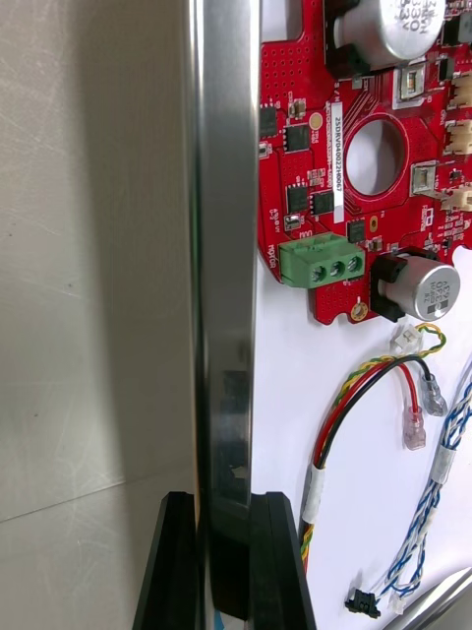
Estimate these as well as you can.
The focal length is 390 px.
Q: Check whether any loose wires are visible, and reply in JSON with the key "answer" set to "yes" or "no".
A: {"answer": "yes"}
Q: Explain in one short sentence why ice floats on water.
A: Ice floats because it is less dense than liquid water.
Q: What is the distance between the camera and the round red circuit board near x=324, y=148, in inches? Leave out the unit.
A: 4.7
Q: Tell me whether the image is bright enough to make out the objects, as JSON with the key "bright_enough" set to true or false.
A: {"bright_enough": true}
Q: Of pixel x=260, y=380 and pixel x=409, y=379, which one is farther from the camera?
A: pixel x=409, y=379
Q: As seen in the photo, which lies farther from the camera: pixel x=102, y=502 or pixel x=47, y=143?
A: pixel x=102, y=502
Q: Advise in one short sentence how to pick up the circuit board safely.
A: Hold it gently by its bare edges and avoid pressing on the mounted components.
